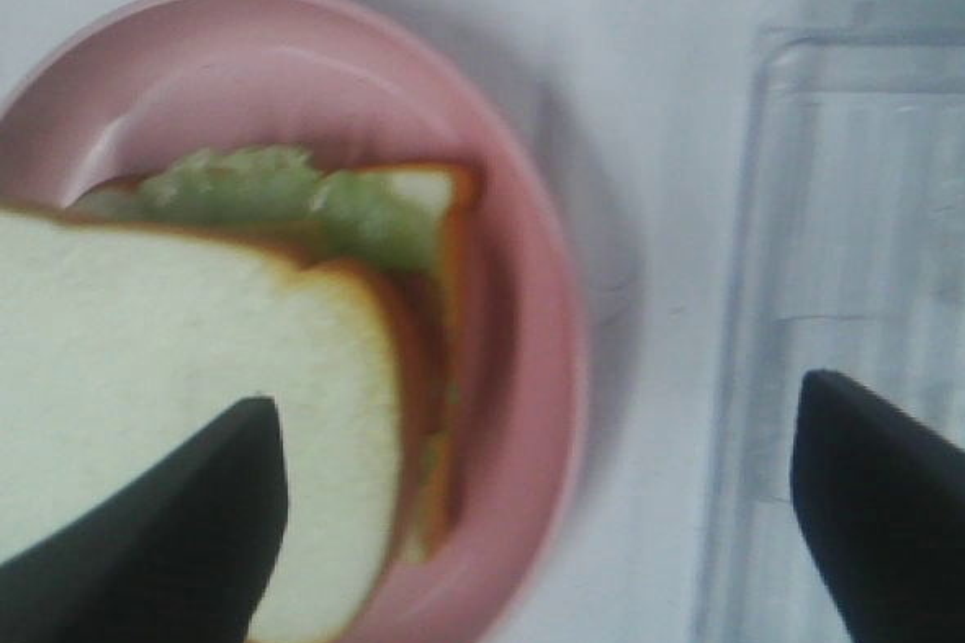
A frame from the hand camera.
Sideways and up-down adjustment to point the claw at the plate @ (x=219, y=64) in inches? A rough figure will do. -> 3 to the left, 1 up
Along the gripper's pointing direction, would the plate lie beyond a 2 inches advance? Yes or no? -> Yes
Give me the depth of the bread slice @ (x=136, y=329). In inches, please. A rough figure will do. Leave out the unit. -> 8
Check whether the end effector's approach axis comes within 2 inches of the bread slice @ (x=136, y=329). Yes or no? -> No
